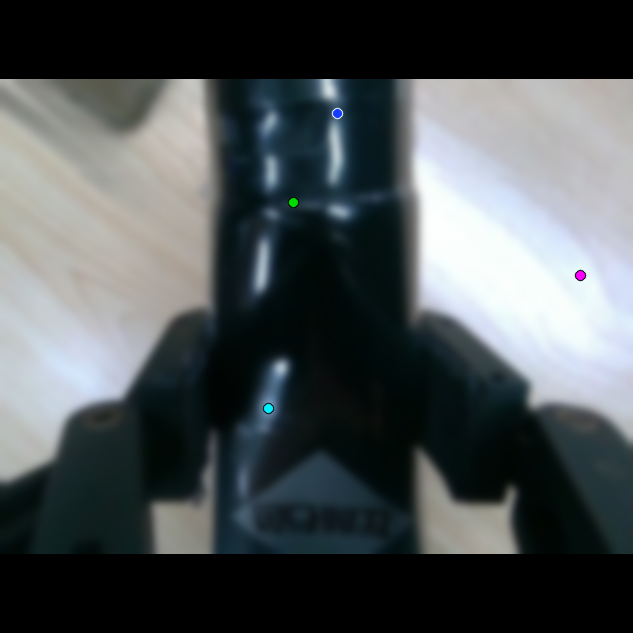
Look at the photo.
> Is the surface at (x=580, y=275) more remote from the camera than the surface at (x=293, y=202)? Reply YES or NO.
YES
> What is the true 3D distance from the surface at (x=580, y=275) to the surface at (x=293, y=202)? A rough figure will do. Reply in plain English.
The actual distance between the surface at (x=580, y=275) and the surface at (x=293, y=202) is close to 14 cm.
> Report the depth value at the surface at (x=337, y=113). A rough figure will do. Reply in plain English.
In camera coordinates, the surface at (x=337, y=113) has a depth of 7 cm.
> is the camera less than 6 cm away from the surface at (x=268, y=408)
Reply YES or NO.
NO
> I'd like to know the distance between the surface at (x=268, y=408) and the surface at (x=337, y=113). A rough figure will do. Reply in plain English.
Taking depth into account, the surface at (x=268, y=408) and the surface at (x=337, y=113) are 5 cm apart.
